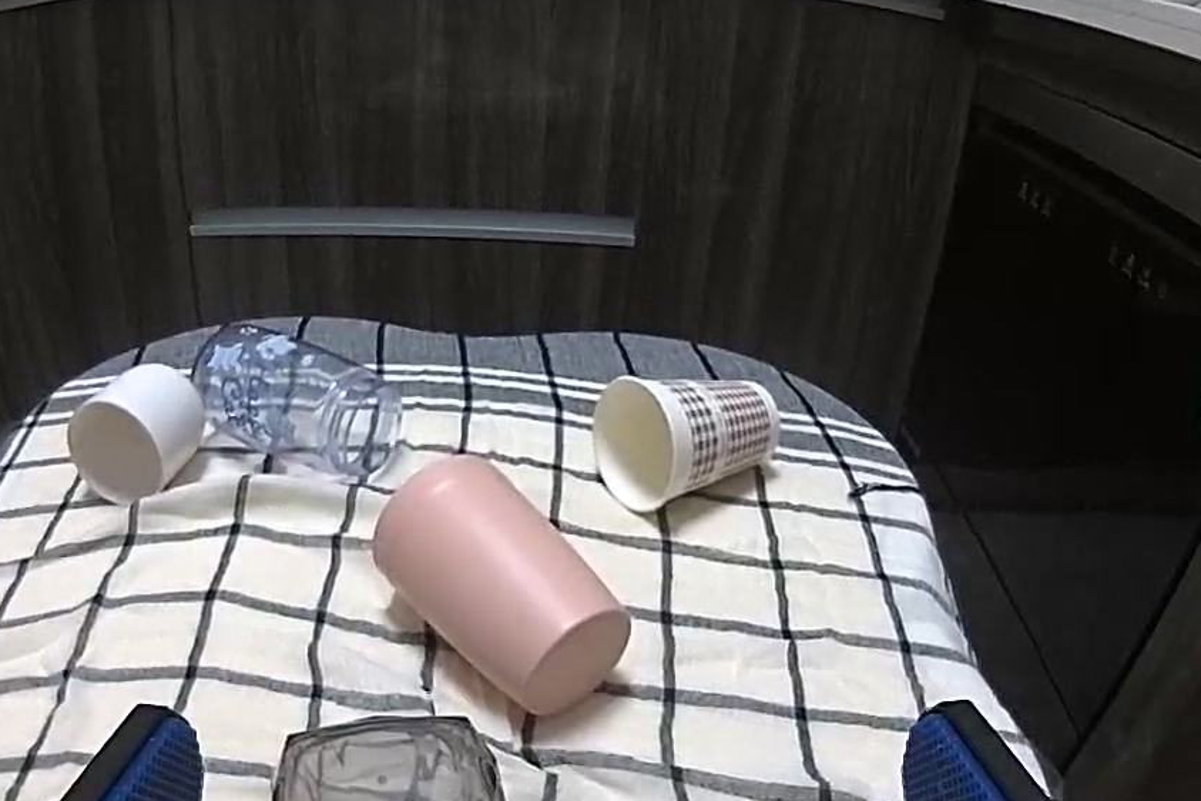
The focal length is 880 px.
<question>If the arm adds an item to the left end of the row formed by the white cup @ (130, 439) and the pink cup @ (463, 549), which one does it go next to, the pink cup @ (463, 549) or the white cup @ (130, 439)? Format: JSON</question>
<answer>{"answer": "the white cup"}</answer>
<question>If a pan meant to centre the white cup @ (130, 439) went the wrong way, which edge of the view would the white cup @ (130, 439) drift toward, left or right? Format: JSON</question>
<answer>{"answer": "left"}</answer>
